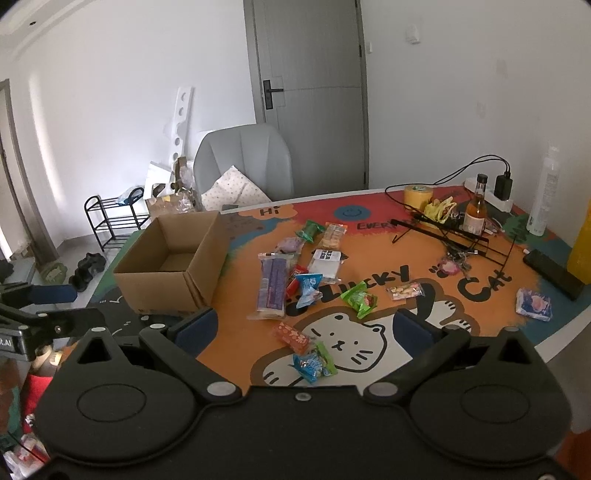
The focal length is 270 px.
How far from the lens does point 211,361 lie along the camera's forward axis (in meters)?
0.36

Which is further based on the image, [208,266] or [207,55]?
[207,55]

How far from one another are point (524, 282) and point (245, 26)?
7.252 ft

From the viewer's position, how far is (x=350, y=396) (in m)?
0.06

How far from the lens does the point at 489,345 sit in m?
0.07

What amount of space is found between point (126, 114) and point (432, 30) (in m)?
2.20

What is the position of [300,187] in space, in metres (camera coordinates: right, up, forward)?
(-0.019, 0.475, 2.305)

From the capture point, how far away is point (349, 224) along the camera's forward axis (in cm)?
65.3

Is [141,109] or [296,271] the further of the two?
[141,109]

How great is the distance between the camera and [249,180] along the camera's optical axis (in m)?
1.28

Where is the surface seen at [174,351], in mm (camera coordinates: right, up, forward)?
(-37, -31, 70)

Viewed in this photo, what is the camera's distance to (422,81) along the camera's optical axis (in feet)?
3.67

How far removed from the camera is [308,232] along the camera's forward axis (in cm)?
58.6

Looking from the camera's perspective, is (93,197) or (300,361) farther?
(93,197)

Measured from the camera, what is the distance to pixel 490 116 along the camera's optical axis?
2.441 ft

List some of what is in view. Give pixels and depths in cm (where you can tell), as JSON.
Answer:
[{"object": "cushion", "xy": [236, 192], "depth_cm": 125.9}, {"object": "grey chair", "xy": [245, 158], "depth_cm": 129.3}, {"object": "tape roll", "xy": [418, 196], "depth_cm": 66.4}, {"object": "table", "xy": [544, 333]}]

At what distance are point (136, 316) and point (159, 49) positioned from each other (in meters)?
2.12

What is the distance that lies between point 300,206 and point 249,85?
156.5cm
